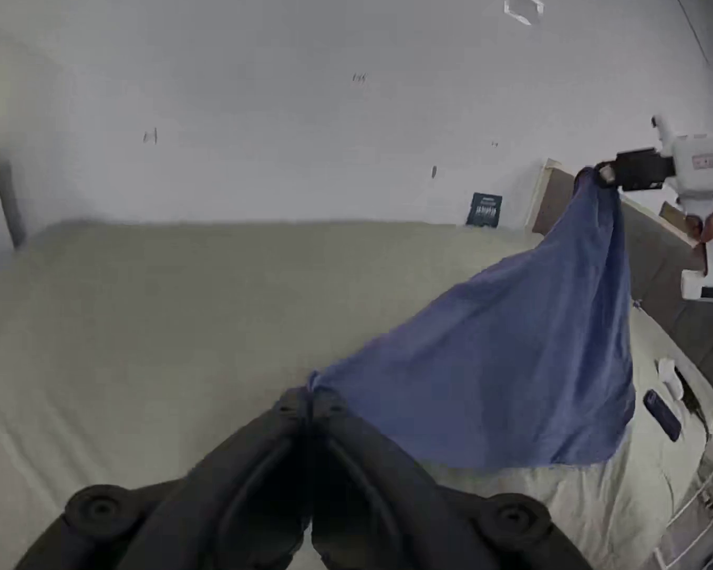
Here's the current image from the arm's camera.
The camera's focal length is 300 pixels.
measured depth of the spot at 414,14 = 0.685 meters
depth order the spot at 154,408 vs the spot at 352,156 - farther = the spot at 352,156
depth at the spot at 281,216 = 0.955 meters
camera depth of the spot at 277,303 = 0.554 meters
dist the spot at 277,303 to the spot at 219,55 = 0.721 meters
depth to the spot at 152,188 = 0.754 meters
